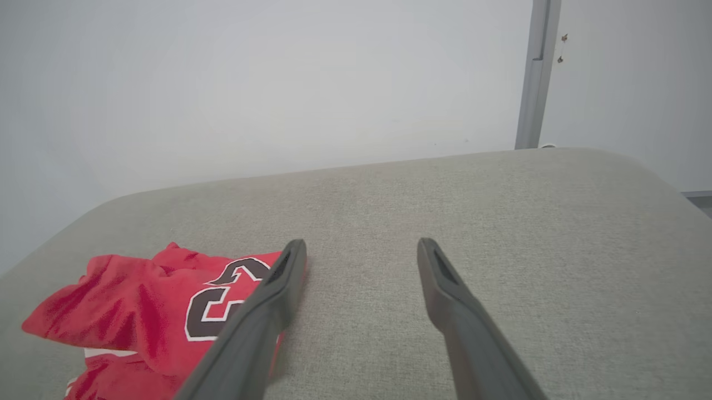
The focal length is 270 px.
<question>I'm trying to figure out if the garment at [151, 311] or the post at [537, 73] is closer to the camera. Which?</question>
<answer>The garment.</answer>
<question>I'm trying to figure out if point [153, 77] or point [48, 201] is closer to the camera. Which?</question>
<answer>Point [153, 77].</answer>
<question>I'm trying to figure out if point [572, 38] or point [534, 305] is closer to the camera. Which?</question>
<answer>Point [534, 305].</answer>
<question>I'm trying to figure out if point [300, 68] or point [435, 290] is closer to the camera. Which?</question>
<answer>Point [435, 290].</answer>
